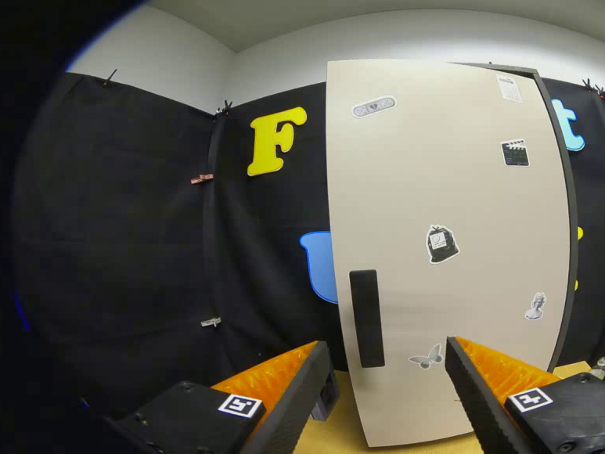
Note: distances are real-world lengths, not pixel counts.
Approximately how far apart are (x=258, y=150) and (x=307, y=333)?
2.578 ft

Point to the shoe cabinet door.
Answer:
(448, 249)

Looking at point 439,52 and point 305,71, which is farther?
point 305,71

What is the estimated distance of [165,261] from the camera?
83.8 centimetres

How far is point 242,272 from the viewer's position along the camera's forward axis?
3.162 ft

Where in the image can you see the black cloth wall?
[112,241]

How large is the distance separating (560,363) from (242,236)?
1517 millimetres

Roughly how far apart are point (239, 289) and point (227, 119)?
81.0 cm

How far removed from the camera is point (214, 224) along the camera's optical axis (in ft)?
3.185

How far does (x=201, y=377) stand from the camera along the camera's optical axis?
0.816 m

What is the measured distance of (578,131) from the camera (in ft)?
1.581

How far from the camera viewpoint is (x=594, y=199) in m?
0.475

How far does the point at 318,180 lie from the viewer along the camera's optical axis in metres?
0.828

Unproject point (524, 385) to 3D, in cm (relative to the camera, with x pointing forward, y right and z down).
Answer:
(5.3, 8.1, 7.6)

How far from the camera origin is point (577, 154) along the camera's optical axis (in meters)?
0.500

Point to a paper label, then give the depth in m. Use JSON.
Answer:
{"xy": [509, 88], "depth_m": 0.241}

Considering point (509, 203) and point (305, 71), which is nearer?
point (509, 203)

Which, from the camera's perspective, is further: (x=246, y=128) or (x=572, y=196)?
(x=246, y=128)

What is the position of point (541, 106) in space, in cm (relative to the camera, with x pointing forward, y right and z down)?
(23.0, 35.3, -24.0)

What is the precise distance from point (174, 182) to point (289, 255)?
0.549 meters
